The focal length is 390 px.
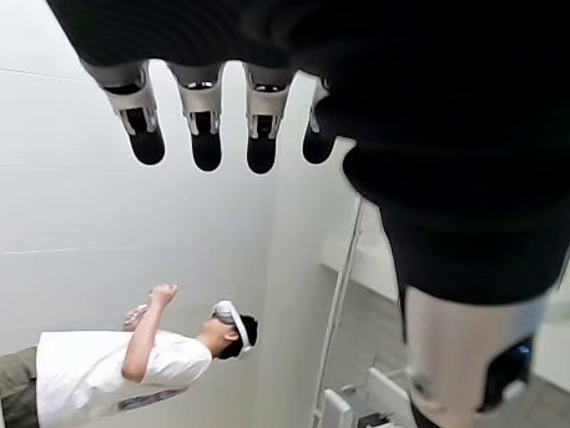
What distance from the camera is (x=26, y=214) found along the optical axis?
179.6 centimetres

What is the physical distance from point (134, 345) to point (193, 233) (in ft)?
3.487

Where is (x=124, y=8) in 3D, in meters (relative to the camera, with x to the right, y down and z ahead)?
(-0.029, -0.037, 0.072)

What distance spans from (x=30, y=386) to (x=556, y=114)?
127.8 cm

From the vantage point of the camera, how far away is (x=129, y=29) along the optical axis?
78 millimetres

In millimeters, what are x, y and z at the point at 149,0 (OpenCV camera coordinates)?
(-24, -37, 70)

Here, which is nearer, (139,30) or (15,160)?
(139,30)

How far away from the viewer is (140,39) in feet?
0.267

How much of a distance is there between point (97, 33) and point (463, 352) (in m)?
0.102

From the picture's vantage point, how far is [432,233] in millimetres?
71

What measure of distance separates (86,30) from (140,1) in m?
0.016

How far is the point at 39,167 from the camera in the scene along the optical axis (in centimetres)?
178.1

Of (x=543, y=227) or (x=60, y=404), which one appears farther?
(x=60, y=404)

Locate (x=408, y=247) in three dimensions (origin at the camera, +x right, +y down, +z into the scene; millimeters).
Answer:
(24, 7, 78)

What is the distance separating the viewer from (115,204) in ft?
6.416

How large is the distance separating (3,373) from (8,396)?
0.203ft

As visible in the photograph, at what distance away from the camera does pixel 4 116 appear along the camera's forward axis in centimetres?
168.2

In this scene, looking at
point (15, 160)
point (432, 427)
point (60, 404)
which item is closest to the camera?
point (432, 427)

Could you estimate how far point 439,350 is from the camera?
0.090 metres

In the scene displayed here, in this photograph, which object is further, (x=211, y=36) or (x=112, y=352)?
(x=112, y=352)

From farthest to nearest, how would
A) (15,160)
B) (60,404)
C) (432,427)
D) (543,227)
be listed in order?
(15,160)
(60,404)
(432,427)
(543,227)

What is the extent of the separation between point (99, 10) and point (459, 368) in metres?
0.106

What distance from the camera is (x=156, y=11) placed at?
73 mm
